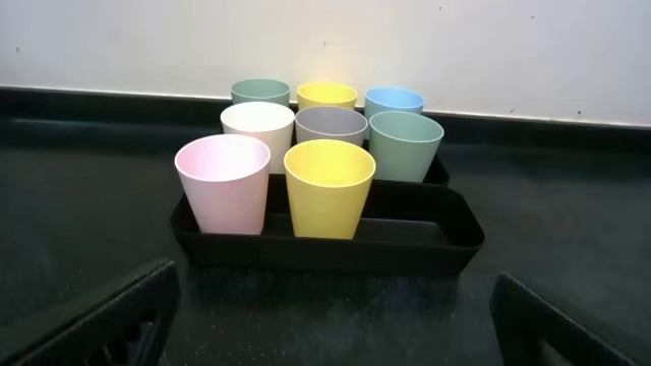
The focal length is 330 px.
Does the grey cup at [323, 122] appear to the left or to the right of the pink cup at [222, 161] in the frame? Right
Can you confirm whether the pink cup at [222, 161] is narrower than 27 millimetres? No
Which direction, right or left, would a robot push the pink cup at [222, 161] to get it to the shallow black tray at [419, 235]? Right
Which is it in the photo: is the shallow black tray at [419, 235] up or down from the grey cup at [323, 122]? Down
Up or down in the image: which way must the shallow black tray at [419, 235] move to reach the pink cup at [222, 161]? Up
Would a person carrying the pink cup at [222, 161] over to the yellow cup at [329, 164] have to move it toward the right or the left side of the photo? Right
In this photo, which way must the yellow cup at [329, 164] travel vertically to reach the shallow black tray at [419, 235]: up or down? Down
